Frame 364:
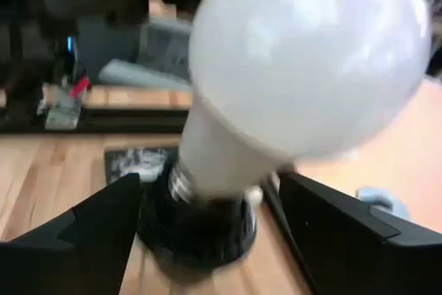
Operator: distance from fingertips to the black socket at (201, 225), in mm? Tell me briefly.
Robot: The gap is 17 millimetres.
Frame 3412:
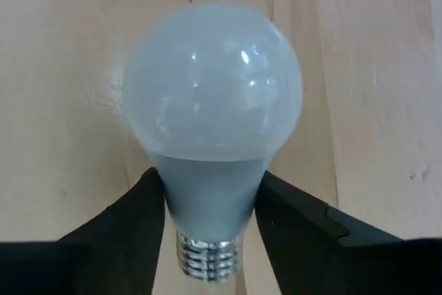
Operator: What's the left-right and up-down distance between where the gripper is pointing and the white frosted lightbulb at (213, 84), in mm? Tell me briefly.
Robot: Shift it 4 millimetres left and 40 millimetres up.
